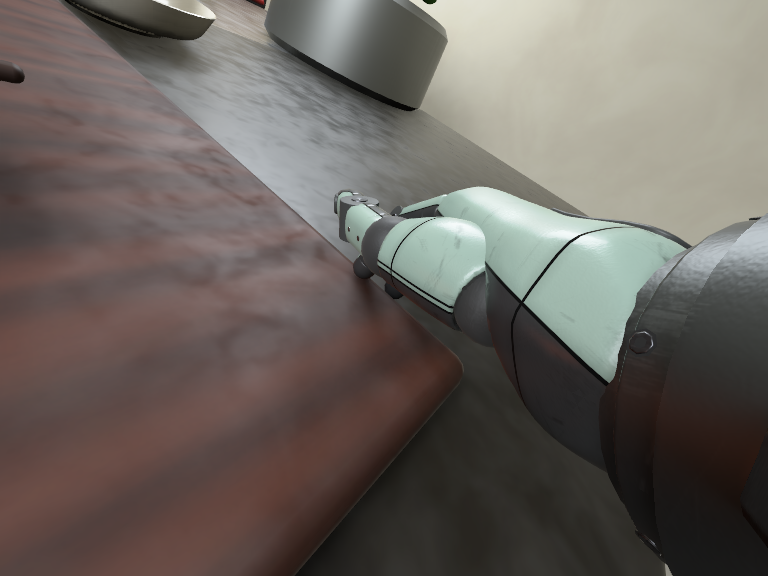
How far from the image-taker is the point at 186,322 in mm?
134

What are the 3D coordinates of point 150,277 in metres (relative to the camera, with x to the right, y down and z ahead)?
(-0.094, -0.004, 0.142)

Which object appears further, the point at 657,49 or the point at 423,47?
the point at 657,49

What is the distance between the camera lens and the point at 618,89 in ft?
4.674

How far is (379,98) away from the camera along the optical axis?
1.016m

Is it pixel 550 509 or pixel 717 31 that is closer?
pixel 550 509

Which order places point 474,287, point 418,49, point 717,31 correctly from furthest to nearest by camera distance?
point 717,31, point 418,49, point 474,287

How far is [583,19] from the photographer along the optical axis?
1434 mm

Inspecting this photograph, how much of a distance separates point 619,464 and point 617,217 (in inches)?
70.94

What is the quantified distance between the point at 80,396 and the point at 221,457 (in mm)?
43

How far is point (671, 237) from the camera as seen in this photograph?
6.8 centimetres

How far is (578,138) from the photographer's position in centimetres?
153.8

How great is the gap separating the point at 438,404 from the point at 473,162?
88.3cm

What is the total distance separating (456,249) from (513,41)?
1.941 meters

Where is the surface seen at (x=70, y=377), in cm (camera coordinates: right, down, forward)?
(-9.1, 2.6, 10.2)

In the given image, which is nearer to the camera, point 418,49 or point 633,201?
point 418,49

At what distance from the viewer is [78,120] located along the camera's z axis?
0.206 m

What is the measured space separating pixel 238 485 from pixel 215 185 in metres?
0.180

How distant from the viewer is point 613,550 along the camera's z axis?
6.84 inches

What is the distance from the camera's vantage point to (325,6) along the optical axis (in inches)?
34.56

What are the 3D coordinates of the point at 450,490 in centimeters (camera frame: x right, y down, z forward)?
(3.0, 9.1, 15.9)

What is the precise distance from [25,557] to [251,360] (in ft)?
0.233

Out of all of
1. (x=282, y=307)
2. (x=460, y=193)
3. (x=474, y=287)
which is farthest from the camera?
(x=282, y=307)
